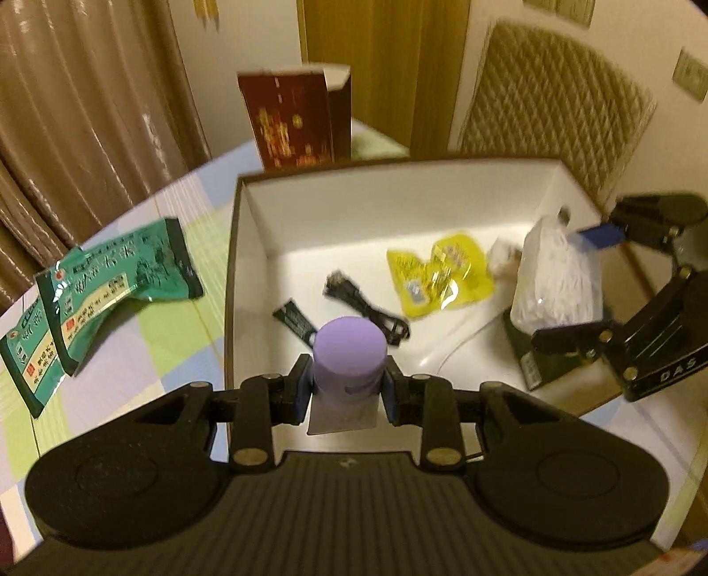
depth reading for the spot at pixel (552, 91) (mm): 519
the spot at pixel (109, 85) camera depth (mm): 713
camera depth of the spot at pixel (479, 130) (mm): 702
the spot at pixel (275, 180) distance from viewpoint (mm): 270
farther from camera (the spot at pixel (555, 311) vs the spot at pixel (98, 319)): spot at pixel (98, 319)
